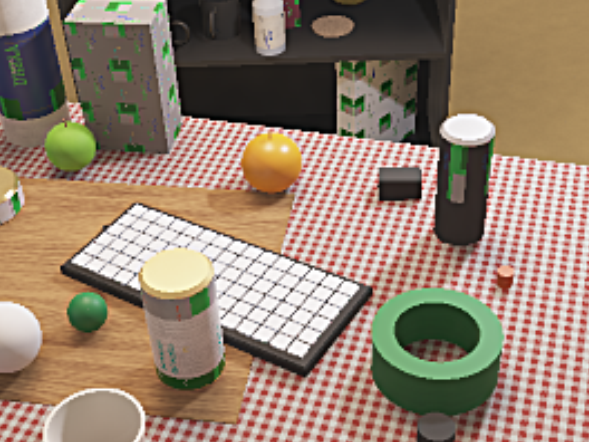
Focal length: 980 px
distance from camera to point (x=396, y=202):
110.8 cm
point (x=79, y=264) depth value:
101.6 cm
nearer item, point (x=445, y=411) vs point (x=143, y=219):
point (x=445, y=411)
